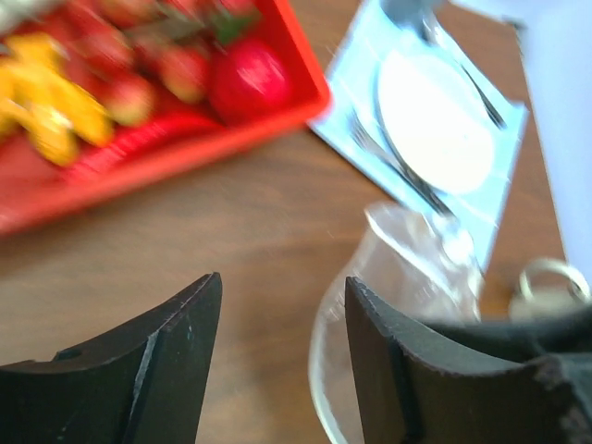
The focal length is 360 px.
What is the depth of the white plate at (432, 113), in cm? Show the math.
True span ≈ 20.3 cm
Edges: (404, 56), (469, 192)
Apparent span = √((469 - 404)² + (192 - 56)²) = 151 px
Depth = focal length × true span / apparent span = 360 × 20.3 / 151 = 48.4 cm
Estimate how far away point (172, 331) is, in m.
0.090
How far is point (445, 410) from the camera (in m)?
0.052
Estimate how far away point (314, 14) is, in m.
0.433
